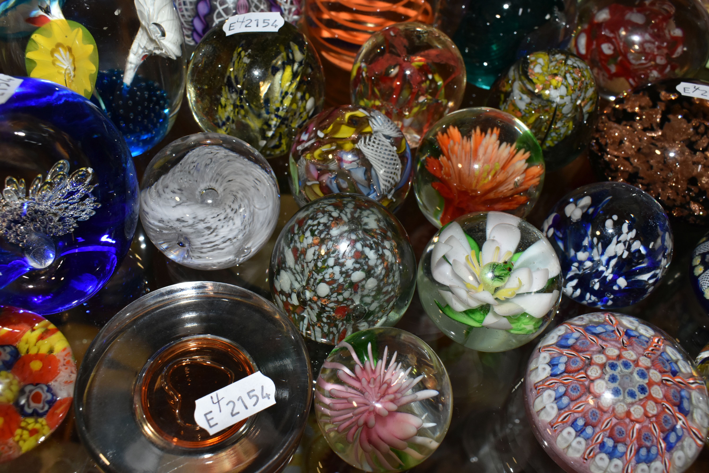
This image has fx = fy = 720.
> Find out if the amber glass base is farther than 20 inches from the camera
no
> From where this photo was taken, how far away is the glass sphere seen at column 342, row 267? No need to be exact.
approx. 12 inches
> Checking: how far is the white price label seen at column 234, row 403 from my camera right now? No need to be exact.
approx. 11 inches
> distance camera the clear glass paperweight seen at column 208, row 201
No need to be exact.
approx. 13 inches
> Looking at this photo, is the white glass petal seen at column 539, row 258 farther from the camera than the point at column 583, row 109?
no
